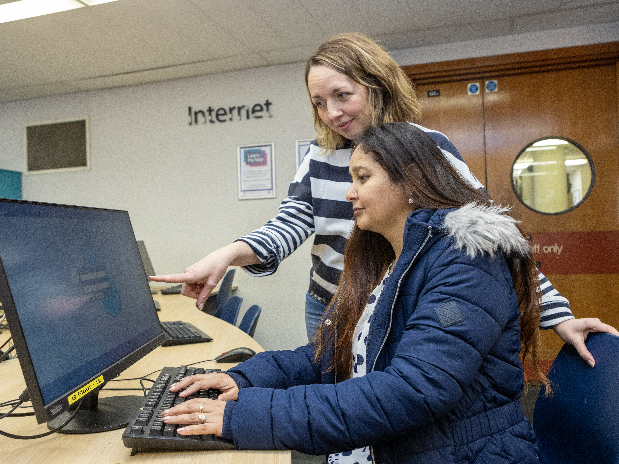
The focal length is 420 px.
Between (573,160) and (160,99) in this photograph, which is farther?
(160,99)

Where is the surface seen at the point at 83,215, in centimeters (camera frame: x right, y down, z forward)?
(-45, -3, 85)

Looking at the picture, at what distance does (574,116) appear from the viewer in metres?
3.06

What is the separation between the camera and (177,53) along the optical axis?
10.6ft

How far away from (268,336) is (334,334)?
2.69 metres

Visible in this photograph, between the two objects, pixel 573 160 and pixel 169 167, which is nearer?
pixel 573 160

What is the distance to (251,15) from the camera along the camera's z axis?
2.71m

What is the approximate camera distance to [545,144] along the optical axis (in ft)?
10.3

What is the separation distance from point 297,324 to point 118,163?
2.20 meters

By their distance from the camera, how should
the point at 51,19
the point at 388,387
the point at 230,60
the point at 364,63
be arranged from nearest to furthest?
the point at 388,387 → the point at 364,63 → the point at 51,19 → the point at 230,60

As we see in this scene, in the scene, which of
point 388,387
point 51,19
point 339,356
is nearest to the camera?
point 388,387

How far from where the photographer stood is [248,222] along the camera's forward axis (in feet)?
12.0

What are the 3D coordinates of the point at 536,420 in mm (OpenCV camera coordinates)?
(540, 448, 1009)

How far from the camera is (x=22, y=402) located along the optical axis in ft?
2.74

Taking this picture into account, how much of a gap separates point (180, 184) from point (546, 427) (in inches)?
134

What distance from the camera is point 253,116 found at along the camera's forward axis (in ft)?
11.9

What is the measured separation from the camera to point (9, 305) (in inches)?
23.2

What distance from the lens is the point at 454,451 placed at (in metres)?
0.72

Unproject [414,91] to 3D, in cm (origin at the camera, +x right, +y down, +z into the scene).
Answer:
(33, -44, 134)

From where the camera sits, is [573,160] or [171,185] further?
[171,185]

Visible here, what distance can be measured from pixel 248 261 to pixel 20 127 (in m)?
4.11

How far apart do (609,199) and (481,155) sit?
910 mm

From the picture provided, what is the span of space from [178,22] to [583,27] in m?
2.76
